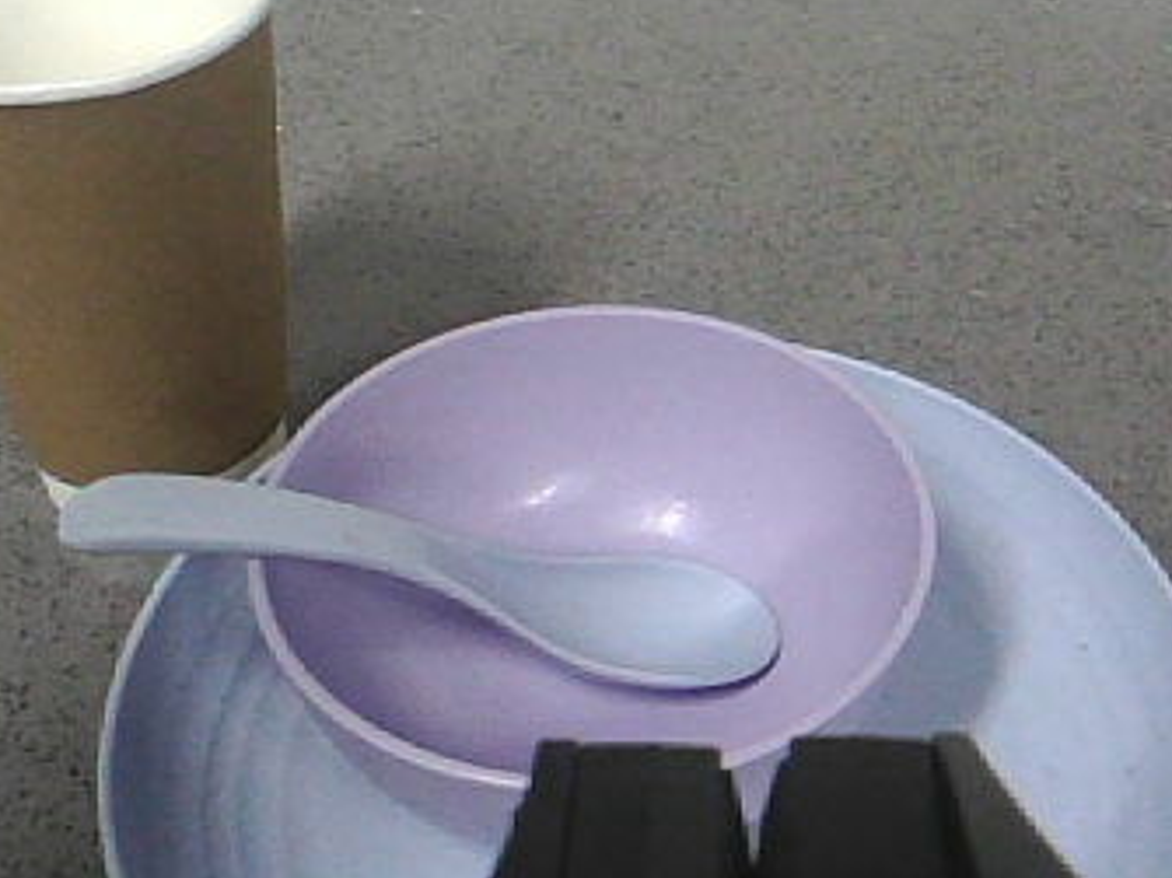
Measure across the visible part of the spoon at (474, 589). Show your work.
True size ≈ 15.3 cm
Edges: (60, 517), (777, 642)
Size in pixels = √((777 - 60)² + (642 - 517)²) = 728 px
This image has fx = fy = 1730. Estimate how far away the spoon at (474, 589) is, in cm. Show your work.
Depth = focal length × true size / size in pixels = 1730 × 15.3 / 728 = 36.4 cm
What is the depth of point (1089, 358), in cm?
49.0
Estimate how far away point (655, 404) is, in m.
0.403
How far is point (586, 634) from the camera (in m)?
0.385
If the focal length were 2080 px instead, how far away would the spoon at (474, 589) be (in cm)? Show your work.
Depth = focal length × true size / size in pixels = 2080 × 15.3 / 728 = 43.7 cm
